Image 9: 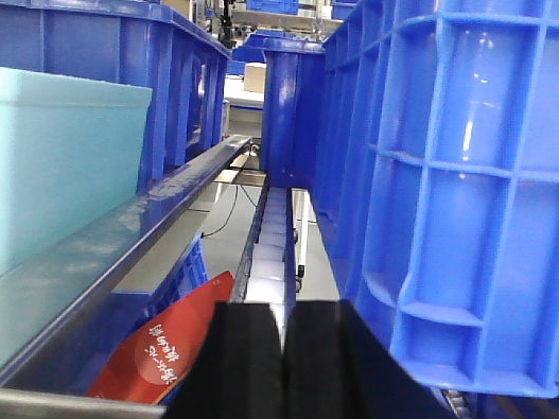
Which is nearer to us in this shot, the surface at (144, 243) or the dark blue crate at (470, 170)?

The dark blue crate at (470, 170).

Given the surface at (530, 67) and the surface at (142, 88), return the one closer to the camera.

The surface at (530, 67).

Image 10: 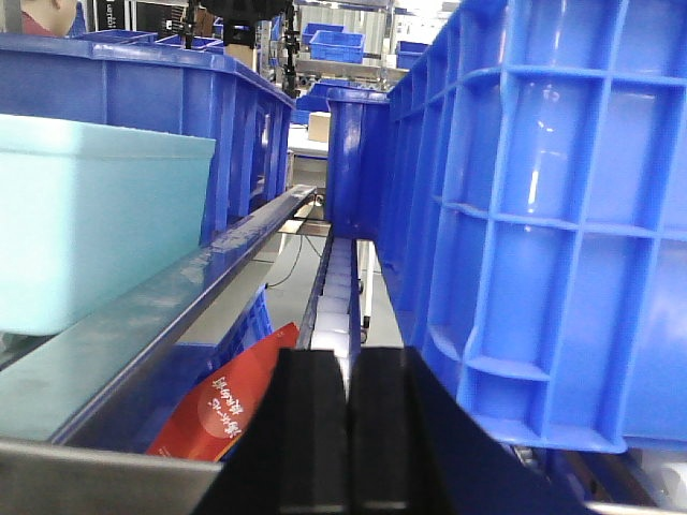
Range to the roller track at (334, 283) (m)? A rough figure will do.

Approximately 0.51 meters.

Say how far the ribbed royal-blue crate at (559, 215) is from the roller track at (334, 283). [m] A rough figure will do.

Approximately 0.34 meters.

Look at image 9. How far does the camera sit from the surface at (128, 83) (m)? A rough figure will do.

Approximately 0.47 meters.

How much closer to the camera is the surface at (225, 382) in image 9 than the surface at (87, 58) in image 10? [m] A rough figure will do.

0.37 meters.

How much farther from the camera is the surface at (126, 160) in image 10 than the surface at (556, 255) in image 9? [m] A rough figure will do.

0.10 meters.

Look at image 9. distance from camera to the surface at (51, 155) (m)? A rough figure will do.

Approximately 0.28 meters.

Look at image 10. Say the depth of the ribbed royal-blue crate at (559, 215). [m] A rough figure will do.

Approximately 0.19 meters.

